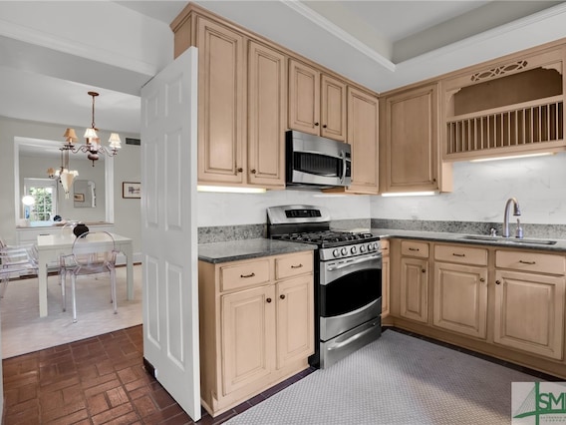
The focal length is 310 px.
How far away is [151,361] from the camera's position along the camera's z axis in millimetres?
2314

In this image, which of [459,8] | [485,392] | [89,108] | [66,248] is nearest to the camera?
[485,392]

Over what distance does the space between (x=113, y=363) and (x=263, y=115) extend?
88.9 inches

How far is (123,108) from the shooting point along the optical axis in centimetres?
495

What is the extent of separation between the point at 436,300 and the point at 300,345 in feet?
4.44

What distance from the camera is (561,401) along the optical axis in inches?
76.0

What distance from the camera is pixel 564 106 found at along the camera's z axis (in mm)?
2330

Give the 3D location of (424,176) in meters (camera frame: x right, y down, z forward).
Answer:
(1.43, -0.37, 3.11)

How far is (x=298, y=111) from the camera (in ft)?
8.61

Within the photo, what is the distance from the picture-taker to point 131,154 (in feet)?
22.2

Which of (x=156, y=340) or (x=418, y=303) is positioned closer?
(x=156, y=340)

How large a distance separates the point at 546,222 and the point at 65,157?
431 inches

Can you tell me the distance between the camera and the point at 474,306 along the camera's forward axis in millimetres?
2519

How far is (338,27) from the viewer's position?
2292mm

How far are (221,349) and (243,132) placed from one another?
1.44m

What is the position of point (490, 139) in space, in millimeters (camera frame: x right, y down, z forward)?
(1948, -686, 2872)

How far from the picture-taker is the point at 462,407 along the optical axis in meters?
1.85

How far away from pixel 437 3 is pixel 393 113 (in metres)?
1.08

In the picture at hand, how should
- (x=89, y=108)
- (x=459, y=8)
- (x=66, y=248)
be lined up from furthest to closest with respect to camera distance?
(x=89, y=108), (x=66, y=248), (x=459, y=8)

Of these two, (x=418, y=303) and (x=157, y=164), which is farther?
(x=418, y=303)

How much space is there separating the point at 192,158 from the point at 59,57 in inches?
41.5

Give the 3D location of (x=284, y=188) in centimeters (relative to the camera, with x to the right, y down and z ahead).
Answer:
(1, -20, 257)

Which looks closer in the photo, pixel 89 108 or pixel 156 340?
pixel 156 340
